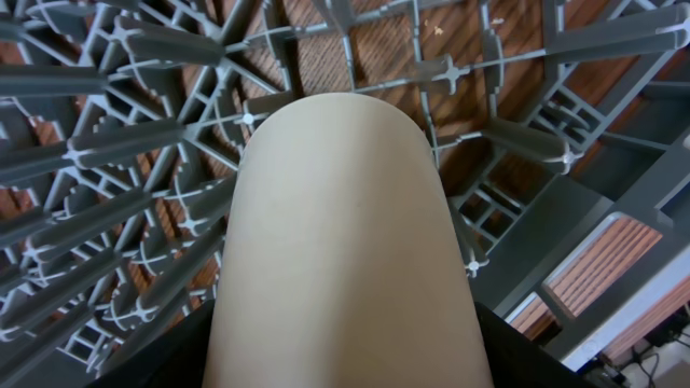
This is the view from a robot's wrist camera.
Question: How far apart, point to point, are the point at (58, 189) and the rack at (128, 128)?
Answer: around 0.110m

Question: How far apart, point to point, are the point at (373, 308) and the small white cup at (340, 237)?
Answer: around 0.016m

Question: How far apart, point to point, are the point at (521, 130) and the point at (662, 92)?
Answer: around 0.084m

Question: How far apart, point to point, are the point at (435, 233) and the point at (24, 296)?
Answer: around 0.332m

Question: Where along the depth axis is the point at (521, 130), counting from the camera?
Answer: around 0.171m

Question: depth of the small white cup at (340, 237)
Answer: around 0.072m

